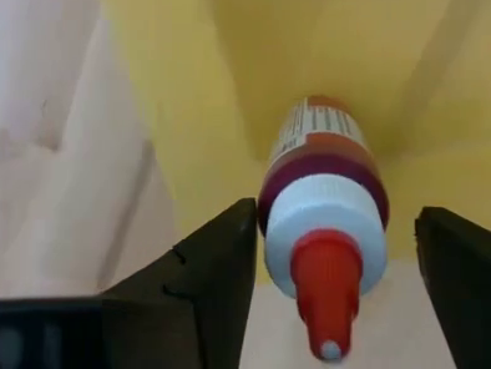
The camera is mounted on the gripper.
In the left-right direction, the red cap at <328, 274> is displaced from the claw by 0.2 in to the left.
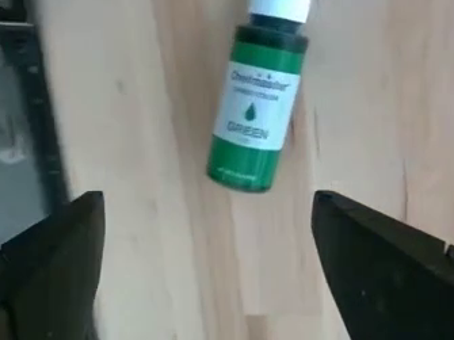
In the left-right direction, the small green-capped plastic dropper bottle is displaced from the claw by 1.1 in to the right.
